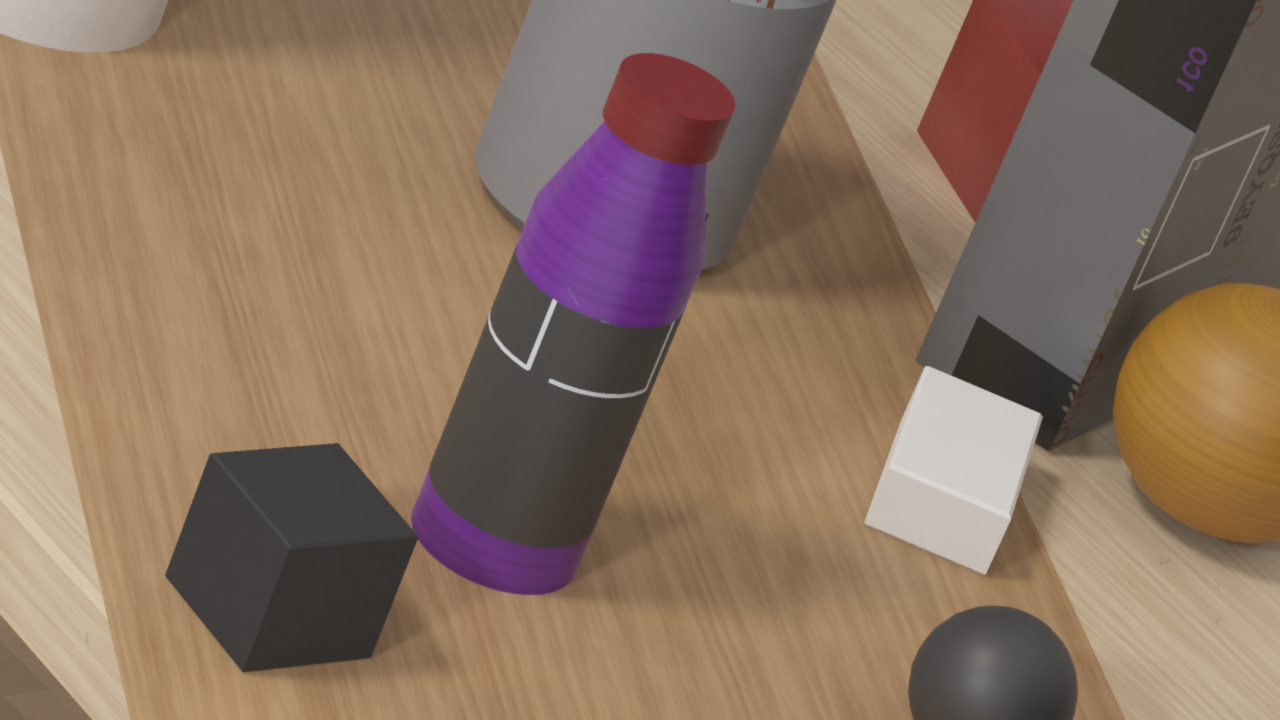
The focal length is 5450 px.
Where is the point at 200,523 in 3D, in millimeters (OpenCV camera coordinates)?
(-106, 39, 1317)

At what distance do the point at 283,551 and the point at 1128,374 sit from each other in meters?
0.32

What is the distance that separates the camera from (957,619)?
1371 mm

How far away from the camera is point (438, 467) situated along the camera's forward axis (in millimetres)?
1377

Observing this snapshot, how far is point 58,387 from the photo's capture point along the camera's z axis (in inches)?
54.57

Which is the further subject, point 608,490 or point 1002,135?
point 1002,135

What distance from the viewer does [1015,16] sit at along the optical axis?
1.65 metres

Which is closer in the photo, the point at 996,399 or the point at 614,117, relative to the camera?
the point at 614,117

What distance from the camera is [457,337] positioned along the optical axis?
1477 millimetres

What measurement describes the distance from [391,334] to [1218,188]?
240 mm

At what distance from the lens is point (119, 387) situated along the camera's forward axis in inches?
54.97

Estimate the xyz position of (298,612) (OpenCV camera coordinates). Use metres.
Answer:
(-0.082, 0.060, 1.305)

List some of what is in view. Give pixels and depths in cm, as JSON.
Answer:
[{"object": "cube", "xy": [290, 556], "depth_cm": 129.0}]

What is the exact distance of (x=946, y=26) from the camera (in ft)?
5.75

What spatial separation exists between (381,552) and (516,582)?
0.247 ft

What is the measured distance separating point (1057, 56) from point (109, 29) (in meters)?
0.27

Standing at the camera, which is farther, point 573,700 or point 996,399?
point 996,399

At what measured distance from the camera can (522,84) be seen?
152.7cm
